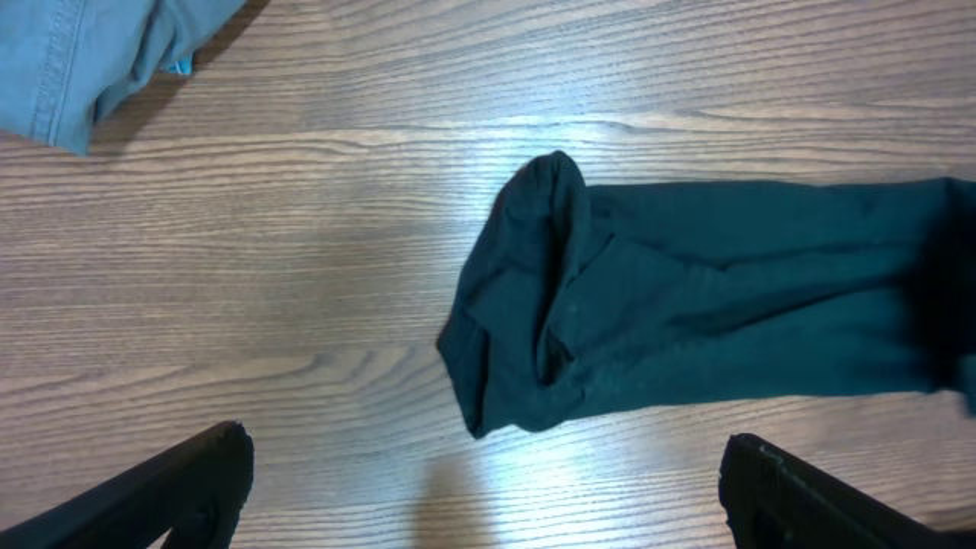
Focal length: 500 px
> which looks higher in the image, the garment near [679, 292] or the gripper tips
the garment near [679, 292]
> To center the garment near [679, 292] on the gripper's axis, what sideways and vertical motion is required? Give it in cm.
14.5 right, then 10.5 down
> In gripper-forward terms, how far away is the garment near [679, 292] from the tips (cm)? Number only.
26.3
